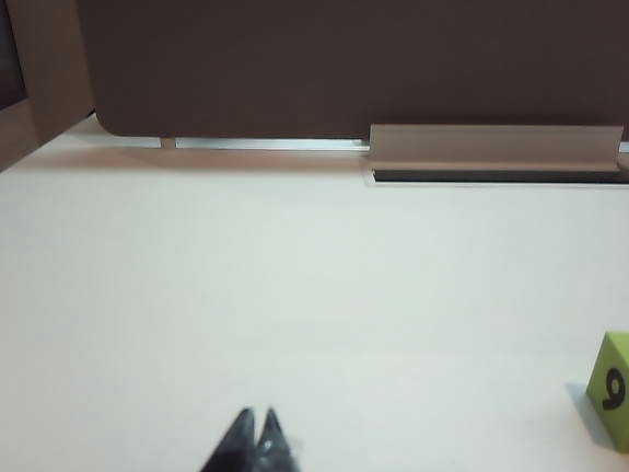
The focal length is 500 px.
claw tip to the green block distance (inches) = 10.7
